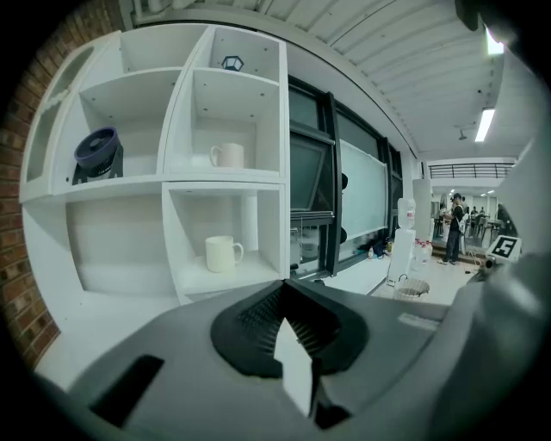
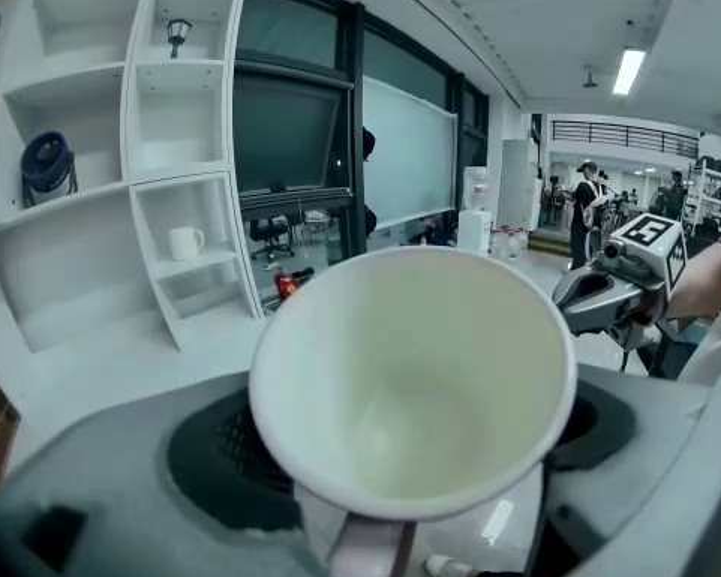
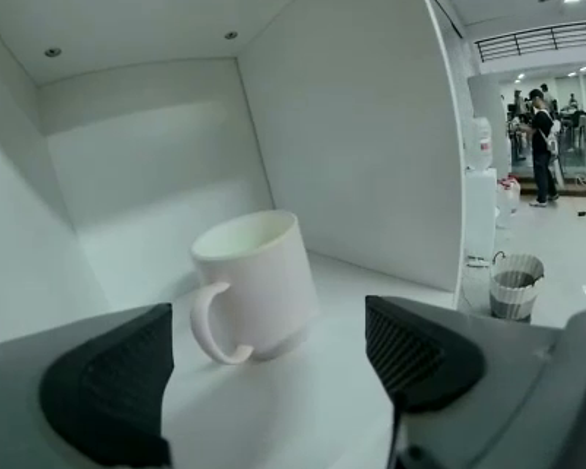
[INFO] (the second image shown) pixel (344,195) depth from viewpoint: 61.7 inches
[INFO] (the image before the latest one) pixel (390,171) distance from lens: 73.6 inches
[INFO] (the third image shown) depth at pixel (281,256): 5.3 inches
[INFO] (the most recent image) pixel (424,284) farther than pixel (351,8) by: 2.8 inches
